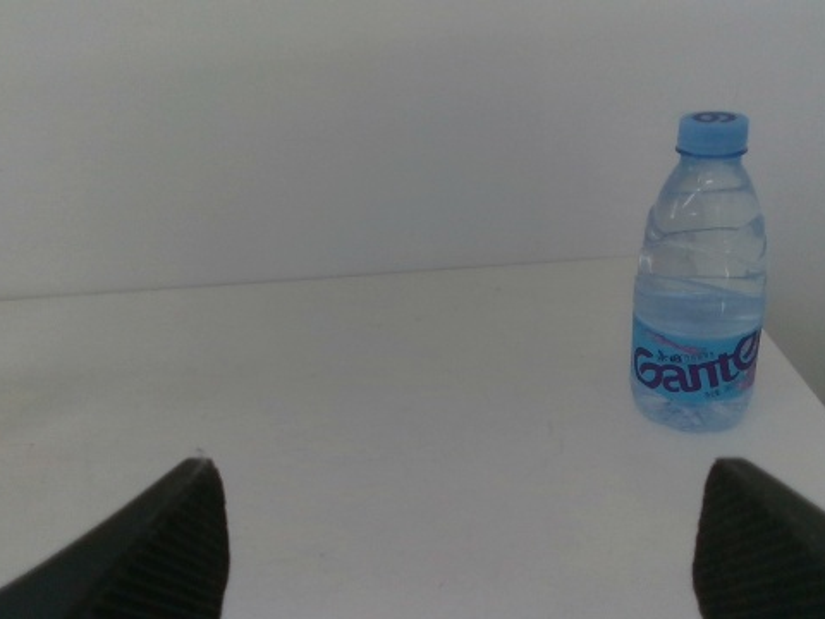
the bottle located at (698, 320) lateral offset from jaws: right 129mm
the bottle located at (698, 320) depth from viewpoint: 379mm
